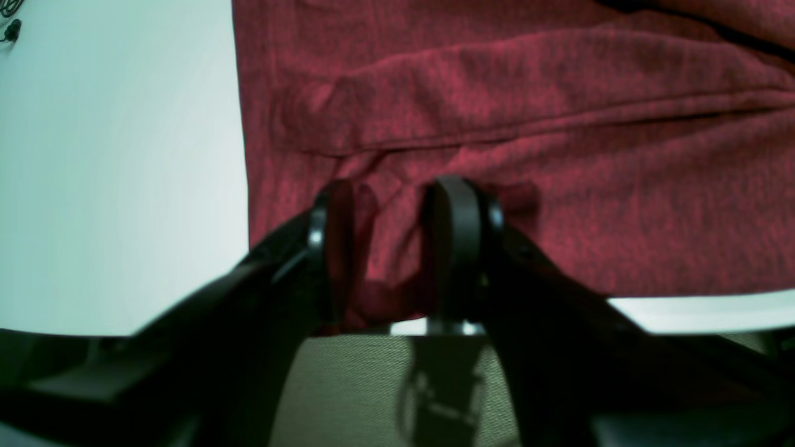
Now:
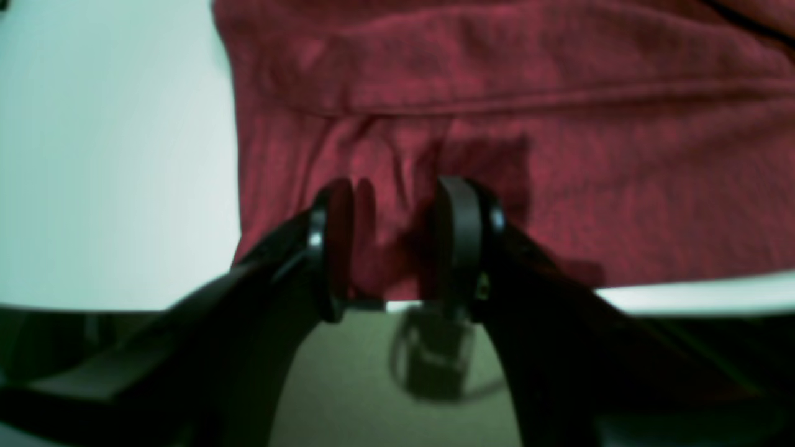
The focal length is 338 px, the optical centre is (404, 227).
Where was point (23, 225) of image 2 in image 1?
out of view
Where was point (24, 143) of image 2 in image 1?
out of view
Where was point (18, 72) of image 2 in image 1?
out of view
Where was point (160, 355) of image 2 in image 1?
on the gripper
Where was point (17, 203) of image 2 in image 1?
out of view
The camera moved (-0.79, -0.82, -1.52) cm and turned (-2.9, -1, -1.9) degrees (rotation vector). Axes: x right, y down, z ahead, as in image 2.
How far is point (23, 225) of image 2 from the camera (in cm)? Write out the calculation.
In image 1: out of view, so can't triangulate
Estimated depth: about 18.6 cm
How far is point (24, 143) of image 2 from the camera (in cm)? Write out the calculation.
In image 1: out of view, so can't triangulate
Estimated depth: about 17.8 cm
